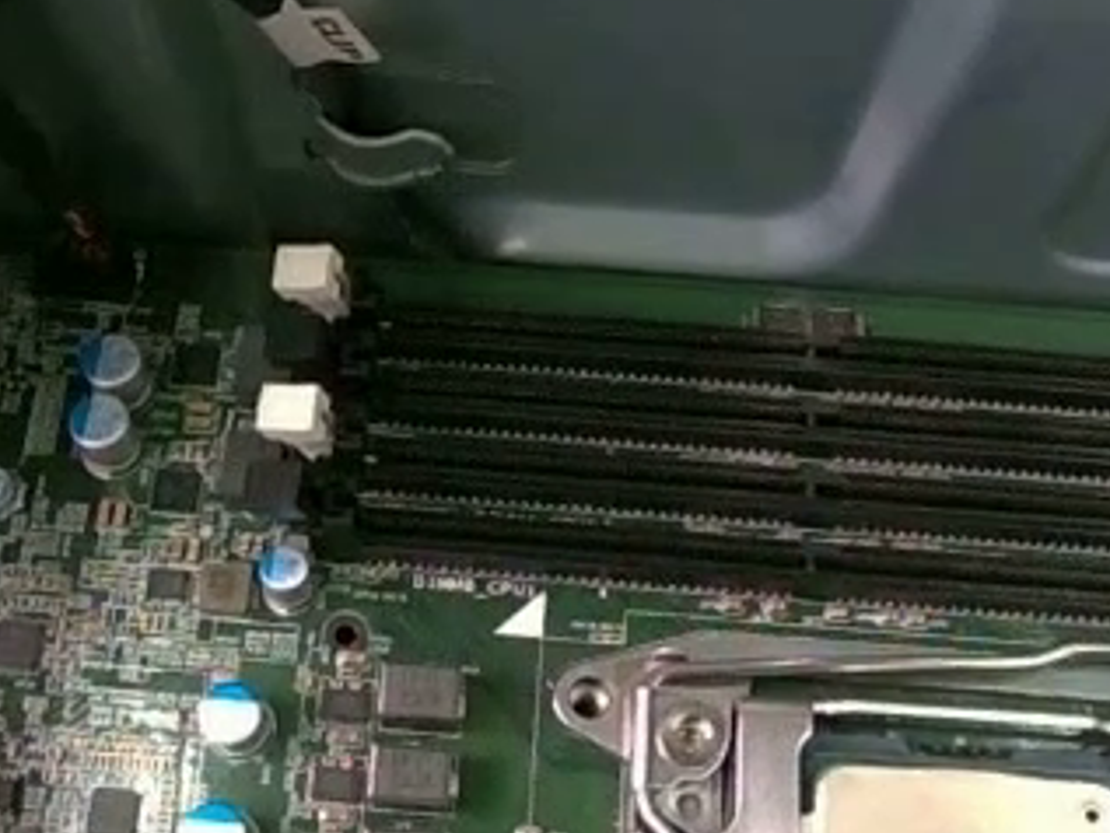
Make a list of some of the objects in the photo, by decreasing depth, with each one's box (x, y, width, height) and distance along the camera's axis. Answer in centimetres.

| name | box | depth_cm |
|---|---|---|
| blue-topped capacitor | [77, 332, 74, 78] | 18.5 |
| blue-topped capacitor | [67, 392, 73, 88] | 18.2 |
| blue-topped capacitor | [256, 539, 59, 77] | 17.6 |
| metal screw | [655, 707, 66, 59] | 17.3 |
| blue-topped capacitor | [196, 679, 77, 77] | 17.0 |

